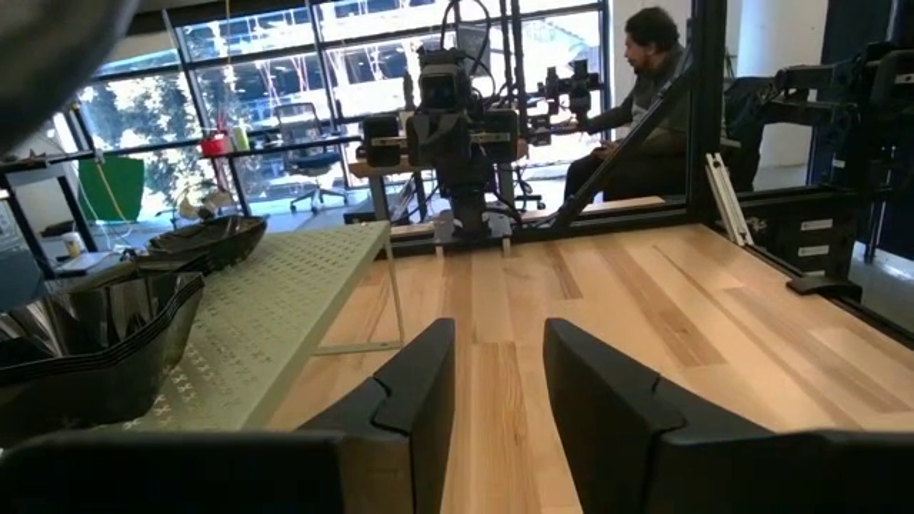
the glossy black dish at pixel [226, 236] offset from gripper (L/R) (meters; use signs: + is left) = 0.197
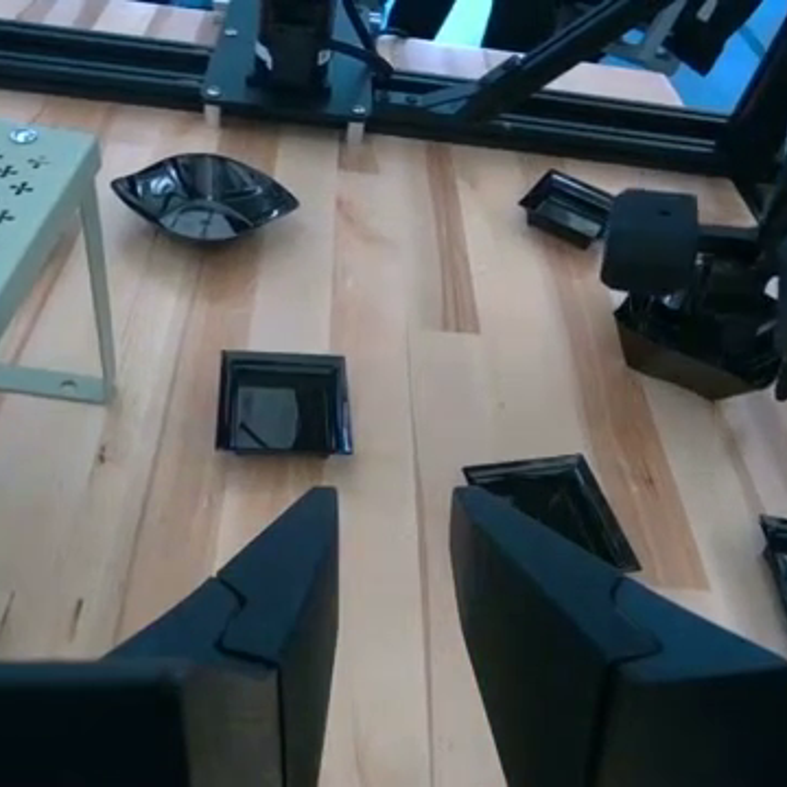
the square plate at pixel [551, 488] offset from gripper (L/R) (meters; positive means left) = -0.091
